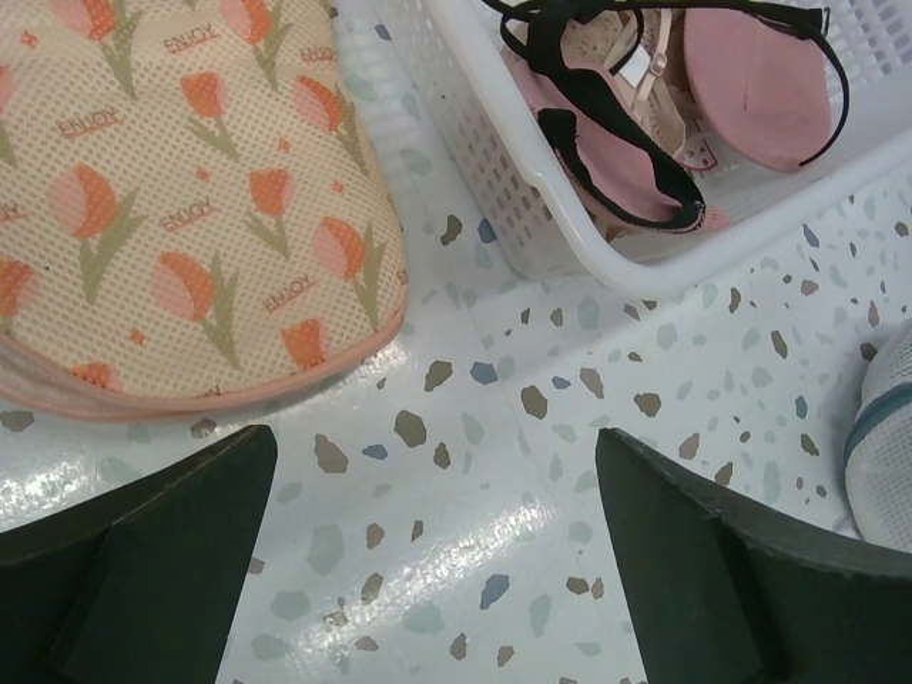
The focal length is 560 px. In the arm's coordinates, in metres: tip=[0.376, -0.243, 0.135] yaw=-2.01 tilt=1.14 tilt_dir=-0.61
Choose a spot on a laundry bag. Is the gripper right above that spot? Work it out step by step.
Laundry bag: at (201, 234)
Where the gripper would land: (352, 463)
Gap right in the picture ≈ -0.073 m
Gap up in the picture ≈ 0.089 m
Picture right, in the arm's axes = (cos(yaw), sin(yaw)) = (cos(-2.01), sin(-2.01)) = (-0.425, -0.905)
Picture up, in the arm's axes = (-sin(yaw), cos(yaw)) = (0.905, -0.425)
Move = gap right * picture right + gap up * picture up = -0.073 * (-0.425, -0.905) + 0.089 * (0.905, -0.425) = (0.112, 0.028) m
New position = tip + move = (0.376, -0.243) + (0.112, 0.028) = (0.488, -0.215) m
Length of the move = sqrt(0.112^2 + 0.028^2) = 0.115 m
Lined up (within 0.02 m)? 0.115 >= 0.02, so no
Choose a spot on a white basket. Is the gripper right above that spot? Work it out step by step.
White basket: at (448, 42)
Where the gripper would land: (352, 463)
Gap right in the picture ≈ 0.009 m
Gap up in the picture ≈ 0.149 m
Picture right, in the arm's axes = (cos(yaw), sin(yaw)) = (cos(-2.01), sin(-2.01)) = (-0.425, -0.905)
Picture up, in the arm's axes = (-sin(yaw), cos(yaw)) = (0.905, -0.425)
Move = gap right * picture right + gap up * picture up = 0.009 * (-0.425, -0.905) + 0.149 * (0.905, -0.425) = (0.131, -0.071) m
New position = tip + move = (0.376, -0.243) + (0.131, -0.071) = (0.507, -0.314) m
Length of the move = sqrt(0.131^2 + (-0.071)^2) = 0.149 m
Lined up (within 0.02 m)? 0.149 >= 0.02, so no
